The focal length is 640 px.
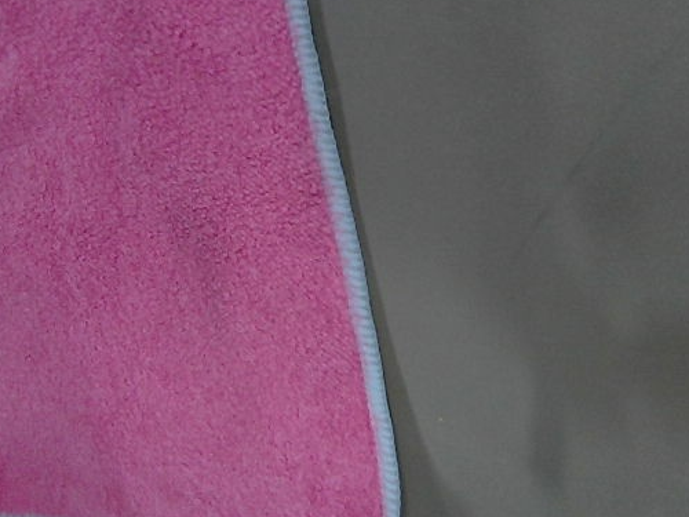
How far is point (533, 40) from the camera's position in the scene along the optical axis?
0.152 m

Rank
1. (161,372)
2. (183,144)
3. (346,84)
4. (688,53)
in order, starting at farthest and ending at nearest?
(161,372) → (183,144) → (346,84) → (688,53)

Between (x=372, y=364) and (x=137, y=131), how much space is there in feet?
0.351

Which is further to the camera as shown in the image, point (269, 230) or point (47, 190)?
point (47, 190)

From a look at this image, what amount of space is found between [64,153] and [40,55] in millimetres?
35

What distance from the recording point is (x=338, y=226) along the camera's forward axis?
18.3cm

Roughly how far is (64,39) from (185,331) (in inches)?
4.25

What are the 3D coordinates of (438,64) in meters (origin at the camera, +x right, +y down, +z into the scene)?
(0.024, -0.050, 0.163)

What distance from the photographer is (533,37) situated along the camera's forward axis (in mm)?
152

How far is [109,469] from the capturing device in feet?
0.817

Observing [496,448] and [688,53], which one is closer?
[688,53]

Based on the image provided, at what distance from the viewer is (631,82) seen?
145 millimetres

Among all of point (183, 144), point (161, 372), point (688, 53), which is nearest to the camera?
point (688, 53)

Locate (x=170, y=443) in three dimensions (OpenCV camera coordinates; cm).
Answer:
(-6.4, 6.7, 23.1)

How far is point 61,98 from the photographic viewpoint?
0.718 feet

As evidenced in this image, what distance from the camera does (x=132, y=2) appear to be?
19.7 centimetres

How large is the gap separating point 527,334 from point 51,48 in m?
0.181

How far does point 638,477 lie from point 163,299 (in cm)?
15.3

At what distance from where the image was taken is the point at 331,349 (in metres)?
0.192

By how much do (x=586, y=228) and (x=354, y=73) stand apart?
7.2 cm

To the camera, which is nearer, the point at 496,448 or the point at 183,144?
the point at 496,448

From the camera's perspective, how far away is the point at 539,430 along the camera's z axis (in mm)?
173

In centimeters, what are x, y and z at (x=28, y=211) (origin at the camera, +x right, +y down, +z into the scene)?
(-12.1, -1.8, 23.8)
